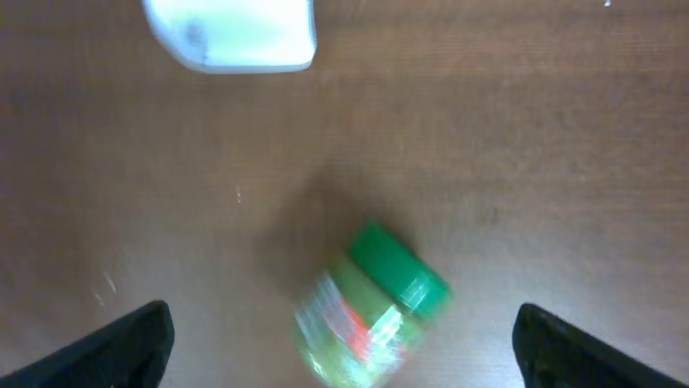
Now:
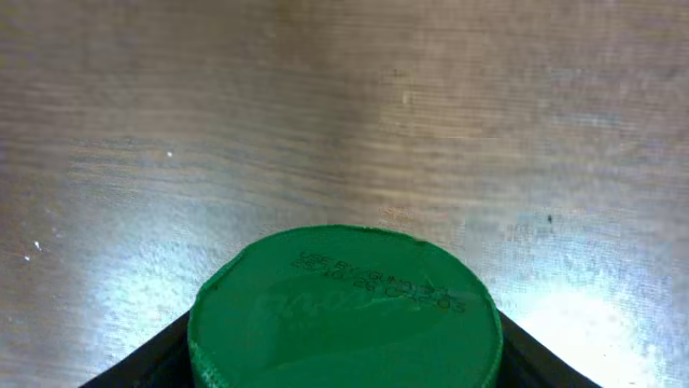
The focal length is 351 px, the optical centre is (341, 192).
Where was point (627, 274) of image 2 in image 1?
[542, 240]
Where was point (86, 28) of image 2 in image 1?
[180, 112]
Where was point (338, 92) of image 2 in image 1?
[360, 144]
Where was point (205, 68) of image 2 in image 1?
[269, 134]
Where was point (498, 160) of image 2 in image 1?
[460, 178]
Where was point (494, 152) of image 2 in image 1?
[457, 174]
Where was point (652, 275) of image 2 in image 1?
[556, 238]
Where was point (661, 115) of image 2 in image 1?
[538, 147]
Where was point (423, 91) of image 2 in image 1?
[412, 141]
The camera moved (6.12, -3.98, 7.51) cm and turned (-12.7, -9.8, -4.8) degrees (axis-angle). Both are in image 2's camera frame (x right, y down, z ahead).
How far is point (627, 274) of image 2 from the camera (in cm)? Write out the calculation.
In image 1: (542, 240)
Lens distortion: small
With the camera's turn undone = (542, 240) rotated by (12.7, 9.8, 4.8) degrees = (626, 184)
Parallax in y = 184 - 274 = -90 px
Pixels from centre = 184 - 192 = -8 px
Depth = (focal length × move down - pixels from centre × move ahead) / parallax = (351 × (-3.98) - (-8) × 7.51) / (-90) = (-1396.98 - (-60.08)) / (-90) = -1336.9 / (-90) = 14.9 cm
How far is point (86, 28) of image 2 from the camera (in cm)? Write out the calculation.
In image 1: (180, 112)
Lens distortion: small
With the camera's turn undone = (180, 112) rotated by (12.7, 9.8, 4.8) degrees = (249, 21)
Parallax in x = 249 - 86 = 163 px
Pixels from centre = 249 - 341 = -92 px
Depth = (focal length × move right - pixels from centre × move ahead) / parallax = (351 × 6.12 - (-92) × 7.51) / 163 = (2148.12 - (-690.92)) / 163 = 2839.04 / 163 = 17.4 cm
